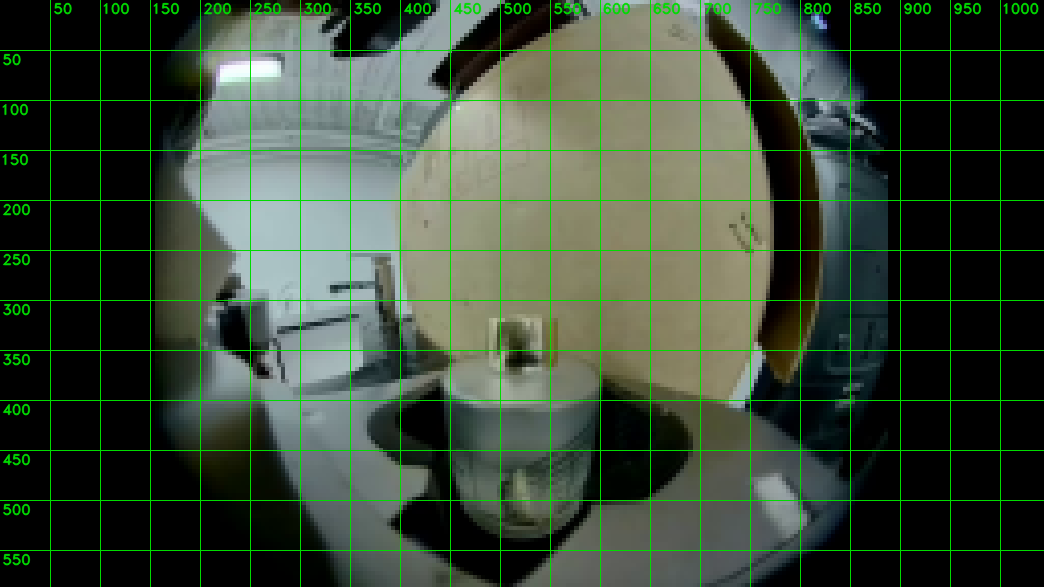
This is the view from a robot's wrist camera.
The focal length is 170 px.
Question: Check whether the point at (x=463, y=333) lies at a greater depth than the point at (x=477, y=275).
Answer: yes

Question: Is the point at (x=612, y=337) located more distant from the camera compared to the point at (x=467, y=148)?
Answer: no

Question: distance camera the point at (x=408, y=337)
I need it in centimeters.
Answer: 30.3

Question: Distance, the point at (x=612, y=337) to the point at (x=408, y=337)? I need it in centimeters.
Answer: 35.8

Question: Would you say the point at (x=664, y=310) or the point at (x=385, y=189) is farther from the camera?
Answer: point at (x=385, y=189)

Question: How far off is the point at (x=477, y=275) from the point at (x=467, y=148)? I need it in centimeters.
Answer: 11.5

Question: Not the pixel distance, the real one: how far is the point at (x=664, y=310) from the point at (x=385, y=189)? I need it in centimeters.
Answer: 291.1

